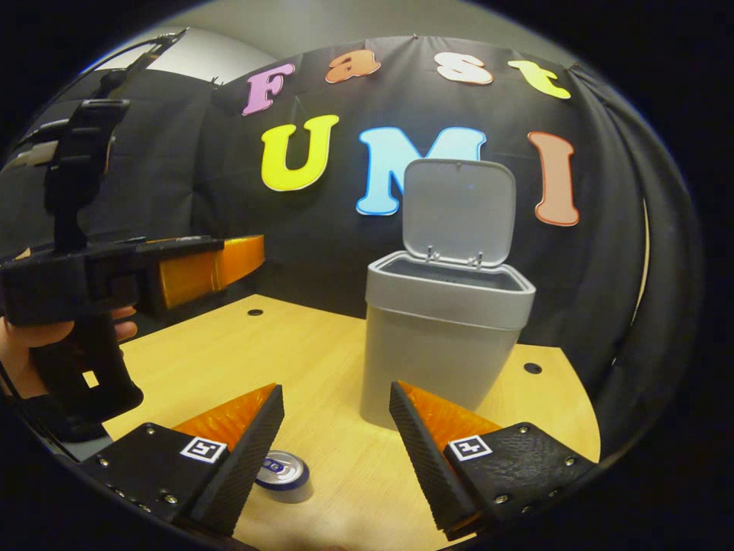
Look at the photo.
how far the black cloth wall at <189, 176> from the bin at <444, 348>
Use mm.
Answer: Straight line: 1217 mm.
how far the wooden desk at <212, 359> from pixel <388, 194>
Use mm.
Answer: Straight line: 632 mm.
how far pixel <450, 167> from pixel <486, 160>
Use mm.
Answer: Straight line: 263 mm.
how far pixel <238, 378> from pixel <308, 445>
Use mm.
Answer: Straight line: 227 mm.
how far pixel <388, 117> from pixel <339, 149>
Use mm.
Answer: Straight line: 187 mm.
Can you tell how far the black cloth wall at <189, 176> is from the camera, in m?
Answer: About 0.810 m.
